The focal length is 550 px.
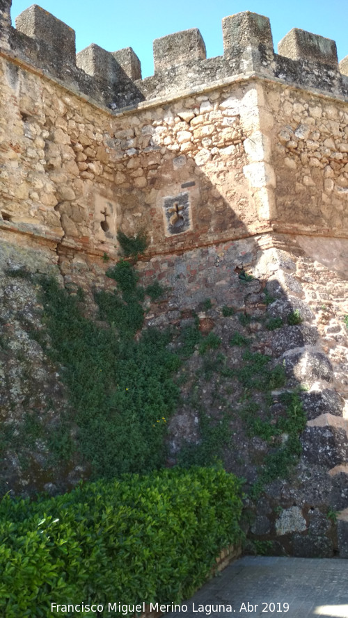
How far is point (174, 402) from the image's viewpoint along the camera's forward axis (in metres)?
6.15

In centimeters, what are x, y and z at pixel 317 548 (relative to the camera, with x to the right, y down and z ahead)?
(130, 218, 496)

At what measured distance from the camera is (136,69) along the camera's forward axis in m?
8.22

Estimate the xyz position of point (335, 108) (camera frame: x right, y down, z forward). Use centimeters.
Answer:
(234, -291, 792)

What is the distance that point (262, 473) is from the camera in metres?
5.39

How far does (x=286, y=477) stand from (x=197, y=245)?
3.28 metres

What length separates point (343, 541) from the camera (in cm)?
493

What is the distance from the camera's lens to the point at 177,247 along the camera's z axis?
7398 millimetres

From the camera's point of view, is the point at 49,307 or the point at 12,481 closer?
the point at 12,481

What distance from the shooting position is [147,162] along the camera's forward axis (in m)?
7.76

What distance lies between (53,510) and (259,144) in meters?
5.33

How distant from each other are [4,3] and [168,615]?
6.81 metres

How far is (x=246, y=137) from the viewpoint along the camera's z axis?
726 centimetres

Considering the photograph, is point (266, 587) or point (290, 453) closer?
point (266, 587)

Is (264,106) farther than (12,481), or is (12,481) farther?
(264,106)

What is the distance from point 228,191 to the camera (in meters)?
7.26

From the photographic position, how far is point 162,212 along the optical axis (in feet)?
25.0

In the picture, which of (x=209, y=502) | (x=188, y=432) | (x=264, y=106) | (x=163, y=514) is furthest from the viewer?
(x=264, y=106)

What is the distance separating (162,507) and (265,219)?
13.6 ft

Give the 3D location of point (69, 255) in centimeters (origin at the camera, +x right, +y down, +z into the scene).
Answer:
(-132, -68, 690)

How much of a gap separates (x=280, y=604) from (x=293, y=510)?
1251 mm

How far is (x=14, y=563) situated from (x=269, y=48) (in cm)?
718

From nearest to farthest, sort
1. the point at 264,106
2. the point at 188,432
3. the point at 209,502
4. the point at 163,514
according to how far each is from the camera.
1. the point at 163,514
2. the point at 209,502
3. the point at 188,432
4. the point at 264,106
